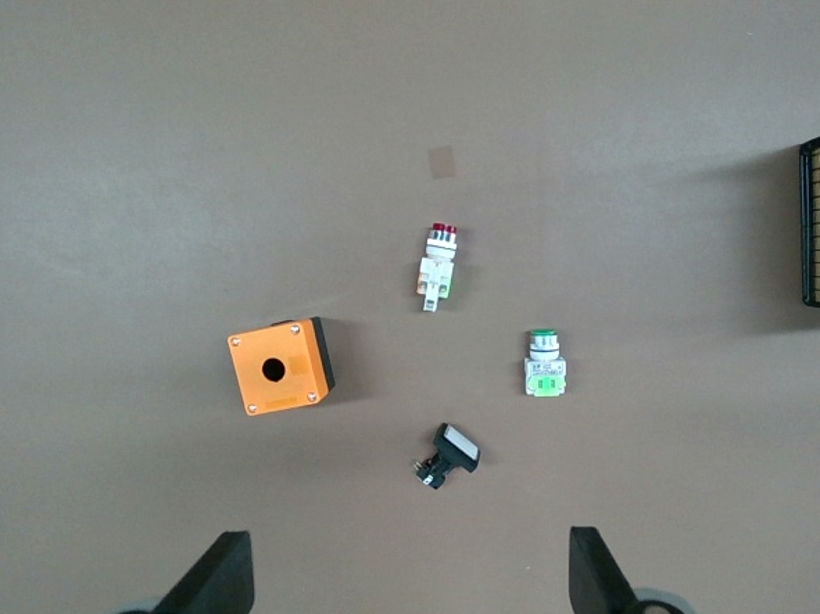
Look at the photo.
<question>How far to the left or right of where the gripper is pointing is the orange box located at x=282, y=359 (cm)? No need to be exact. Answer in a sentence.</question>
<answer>The lateral offset of the orange box located at x=282, y=359 from the gripper fingertips is 14 centimetres to the left.</answer>
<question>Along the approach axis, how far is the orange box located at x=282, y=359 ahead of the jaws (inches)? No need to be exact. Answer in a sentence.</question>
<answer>The remaining forward travel before the fingers are even with the orange box located at x=282, y=359 is 13 inches.</answer>
